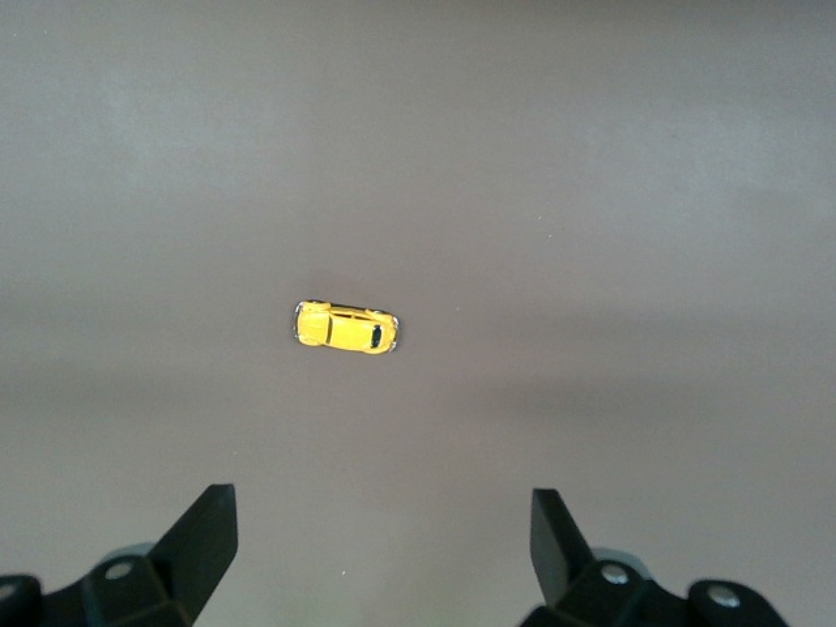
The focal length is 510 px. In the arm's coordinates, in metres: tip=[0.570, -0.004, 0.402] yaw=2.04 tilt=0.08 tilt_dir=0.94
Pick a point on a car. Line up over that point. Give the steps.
Car: at (332, 325)
Spot straight below the gripper: (394, 301)
Error right in the picture: about -0.065 m
Error up in the picture: about -0.019 m
Picture right, in the arm's axes = (cos(yaw), sin(yaw)) = (cos(2.04), sin(2.04)) = (-0.452, 0.892)
Picture up, in the arm's axes = (-sin(yaw), cos(yaw)) = (-0.892, -0.452)
Move = error right * picture right + error up * picture up = -0.065 * (-0.452, 0.892) + (-0.019) * (-0.892, -0.452) = (0.046, -0.049) m
New position = tip + move = (0.570, -0.004) + (0.046, -0.049) = (0.616, -0.053) m
Distance to move = sqrt(0.046^2 + (-0.049)^2) = 0.067 m
Already lined up (within 0.02 m)? 0.067 >= 0.02, so no
